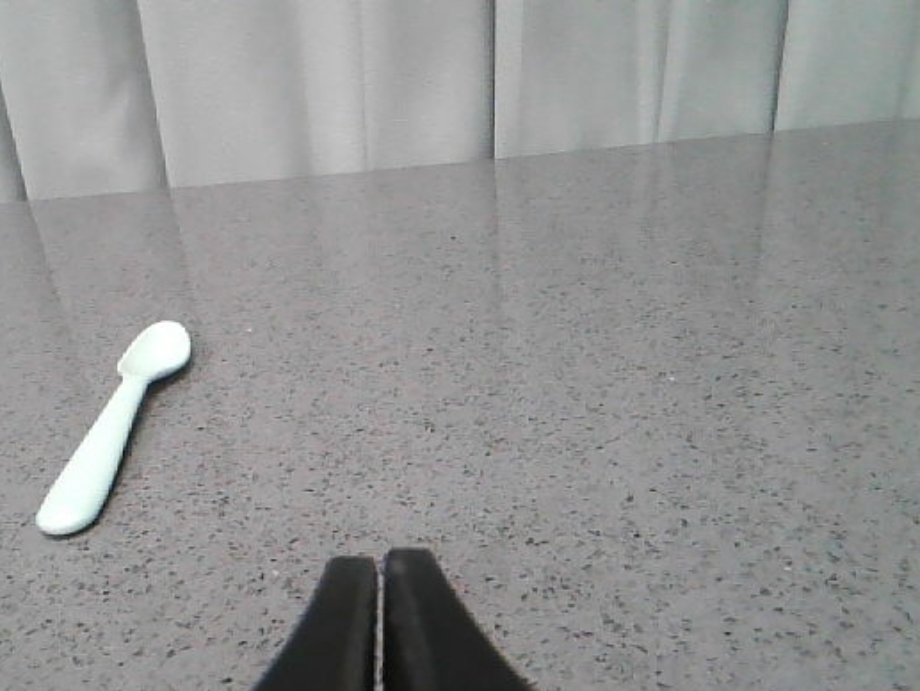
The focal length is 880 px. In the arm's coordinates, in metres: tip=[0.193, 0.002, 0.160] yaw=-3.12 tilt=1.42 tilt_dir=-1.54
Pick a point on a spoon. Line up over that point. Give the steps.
Spoon: at (112, 451)
Going straight down, the gripper lands: below the picture
Gap right in the picture ≈ -0.104 m
Gap up in the picture ≈ 0.199 m
Picture right, in the arm's axes = (cos(yaw), sin(yaw)) = (cos(-3.12), sin(-3.12)) = (-1.000, -0.022)
Picture up, in the arm's axes = (-sin(yaw), cos(yaw)) = (0.022, -1.000)
Move = gap right * picture right + gap up * picture up = -0.104 * (-1.000, -0.022) + 0.199 * (0.022, -1.000) = (0.108, -0.197) m
Target = tip + move = (0.193, 0.002) + (0.108, -0.197) = (0.301, -0.195) m
Length of the move = sqrt(0.108^2 + (-0.197)^2) = 0.225 m
Lined up already (within 0.02 m)? 0.225 >= 0.02, so no
